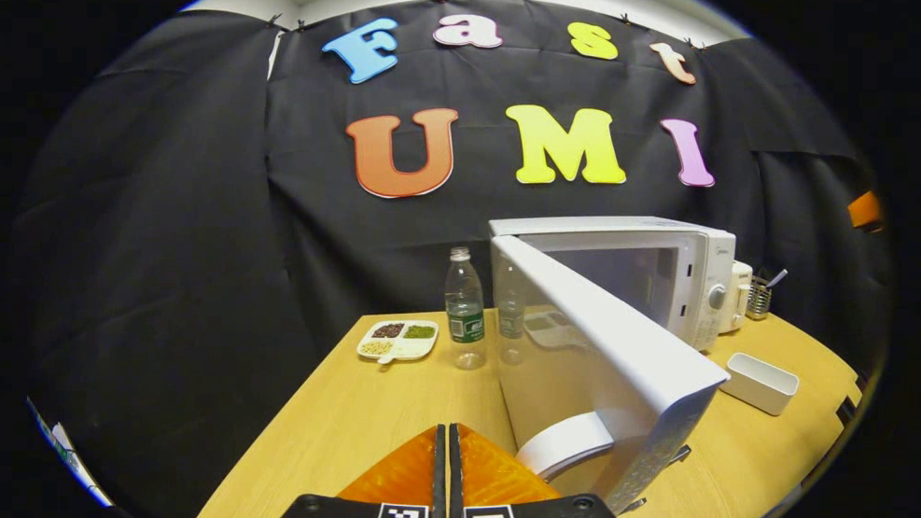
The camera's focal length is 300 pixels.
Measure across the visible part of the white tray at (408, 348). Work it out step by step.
Actual size ≈ 15.4 cm
Opposite edges: (358, 343), (434, 339)
Size in the image = √((434 - 358)² + (343 - 339)²) = 76 px
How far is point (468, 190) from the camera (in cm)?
75.3
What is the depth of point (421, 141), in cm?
70.2
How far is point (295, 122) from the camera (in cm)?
62.5
